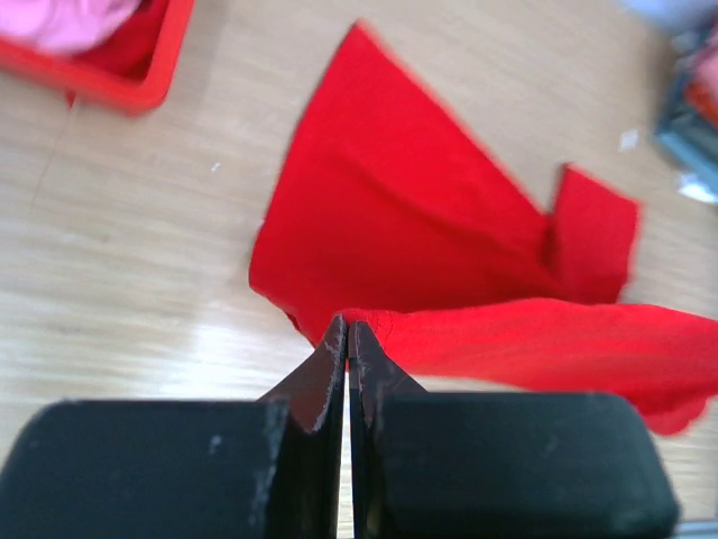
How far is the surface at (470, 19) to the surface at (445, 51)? Roughly 0.057 metres in a straight line.
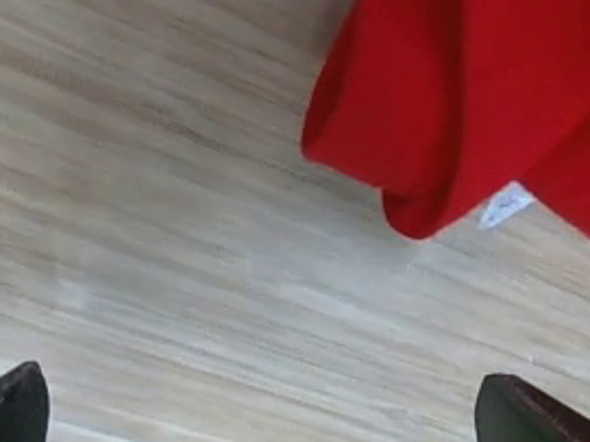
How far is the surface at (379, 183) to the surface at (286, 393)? Roughly 0.060 metres in a straight line.
